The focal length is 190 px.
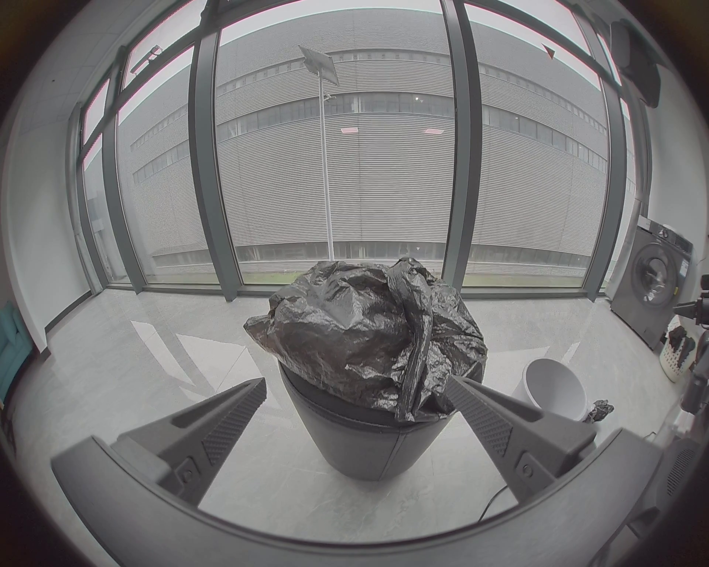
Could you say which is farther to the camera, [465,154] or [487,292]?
[487,292]

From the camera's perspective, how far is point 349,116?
744 mm

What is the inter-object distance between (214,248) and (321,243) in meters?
0.67

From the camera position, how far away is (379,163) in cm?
85.0

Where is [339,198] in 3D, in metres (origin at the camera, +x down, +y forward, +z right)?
(-0.446, 0.943, -0.080)

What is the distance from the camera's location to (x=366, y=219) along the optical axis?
0.99 m

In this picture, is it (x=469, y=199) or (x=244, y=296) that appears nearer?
(x=469, y=199)

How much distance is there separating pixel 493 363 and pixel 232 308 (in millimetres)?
1401

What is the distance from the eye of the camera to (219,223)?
1000mm

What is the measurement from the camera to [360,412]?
0.15 meters

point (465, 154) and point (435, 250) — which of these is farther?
point (435, 250)

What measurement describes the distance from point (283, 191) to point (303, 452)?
44.40 inches

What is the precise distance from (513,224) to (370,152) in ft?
3.00

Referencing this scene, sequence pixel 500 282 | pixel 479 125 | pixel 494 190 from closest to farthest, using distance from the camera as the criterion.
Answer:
1. pixel 479 125
2. pixel 494 190
3. pixel 500 282

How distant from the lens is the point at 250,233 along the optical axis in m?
1.06

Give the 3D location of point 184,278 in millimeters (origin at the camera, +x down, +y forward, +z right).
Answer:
(-51, 1260, -1413)

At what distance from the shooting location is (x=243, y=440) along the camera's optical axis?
16.97 inches

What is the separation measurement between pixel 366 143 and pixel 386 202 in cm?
31.7

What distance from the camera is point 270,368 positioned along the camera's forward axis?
2.236 ft

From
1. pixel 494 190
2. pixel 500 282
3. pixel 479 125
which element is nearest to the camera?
pixel 479 125

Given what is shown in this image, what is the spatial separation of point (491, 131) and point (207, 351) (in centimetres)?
180.2

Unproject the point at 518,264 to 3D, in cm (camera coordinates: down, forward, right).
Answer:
(-12.9, 101.1, 106.3)

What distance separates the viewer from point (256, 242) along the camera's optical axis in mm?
1084
